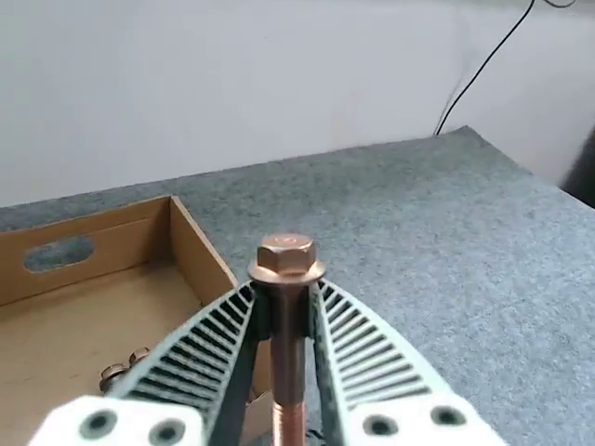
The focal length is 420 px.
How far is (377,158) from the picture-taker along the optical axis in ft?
1.870

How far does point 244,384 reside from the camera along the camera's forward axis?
0.330 feet

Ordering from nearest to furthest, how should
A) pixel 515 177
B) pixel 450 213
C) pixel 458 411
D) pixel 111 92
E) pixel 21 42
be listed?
1. pixel 458 411
2. pixel 21 42
3. pixel 111 92
4. pixel 450 213
5. pixel 515 177

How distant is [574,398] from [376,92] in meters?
0.407

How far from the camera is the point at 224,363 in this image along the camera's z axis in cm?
9.1

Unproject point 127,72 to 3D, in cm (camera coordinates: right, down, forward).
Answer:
(-15.0, -13.4, 39.1)

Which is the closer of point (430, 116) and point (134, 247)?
point (134, 247)

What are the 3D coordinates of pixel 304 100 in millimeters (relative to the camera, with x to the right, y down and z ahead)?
(17, -144, 517)

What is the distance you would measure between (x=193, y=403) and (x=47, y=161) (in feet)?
1.288

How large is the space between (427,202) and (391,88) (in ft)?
0.572

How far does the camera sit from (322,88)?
520 millimetres

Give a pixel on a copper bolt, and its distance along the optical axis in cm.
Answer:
(286, 269), 11.1 cm

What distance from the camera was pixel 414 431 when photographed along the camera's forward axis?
2.70 inches

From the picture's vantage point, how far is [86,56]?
14.33 inches

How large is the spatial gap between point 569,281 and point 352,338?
17.37 inches

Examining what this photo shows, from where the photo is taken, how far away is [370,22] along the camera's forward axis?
1.643ft

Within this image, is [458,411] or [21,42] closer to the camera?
[458,411]

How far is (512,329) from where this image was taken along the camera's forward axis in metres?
0.370
